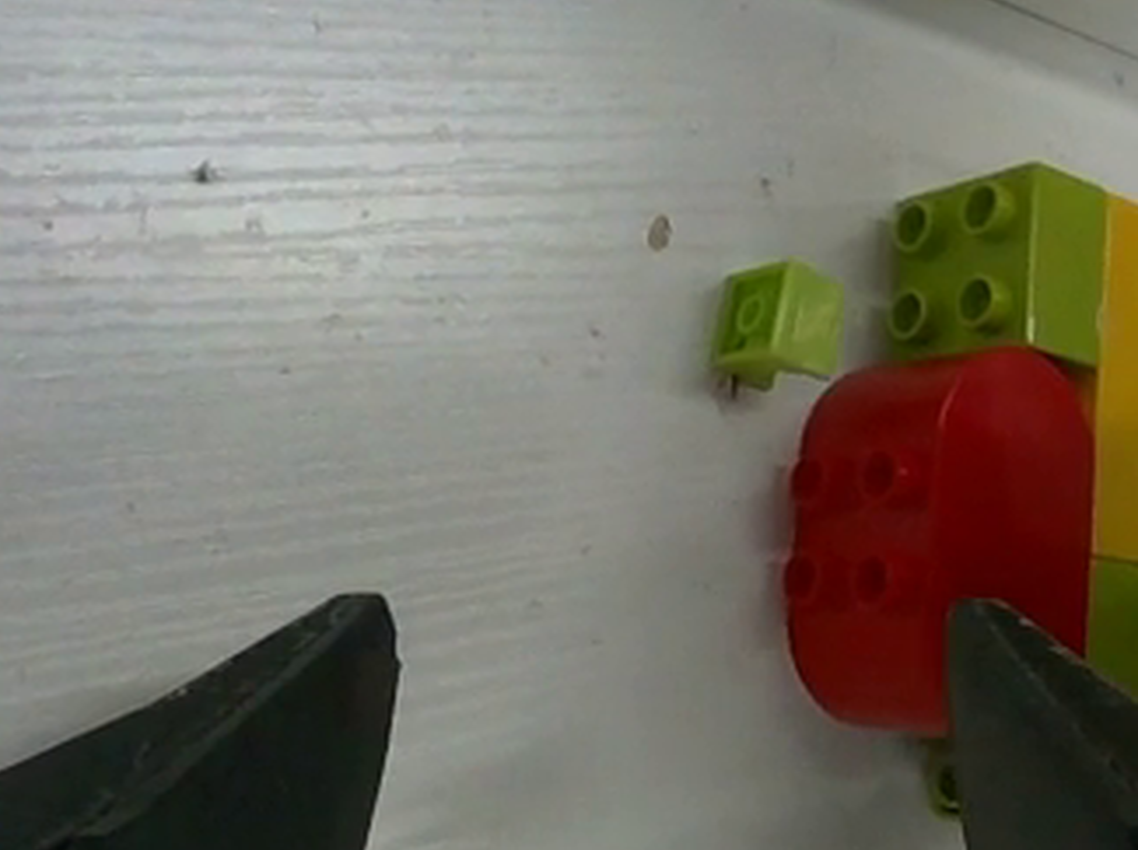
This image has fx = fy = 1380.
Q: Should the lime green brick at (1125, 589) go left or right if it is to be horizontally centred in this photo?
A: left
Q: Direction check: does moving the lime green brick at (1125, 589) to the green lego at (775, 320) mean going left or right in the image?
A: left
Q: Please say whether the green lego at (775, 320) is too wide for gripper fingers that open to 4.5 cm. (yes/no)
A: no
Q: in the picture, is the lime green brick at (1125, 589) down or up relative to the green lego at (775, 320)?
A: down
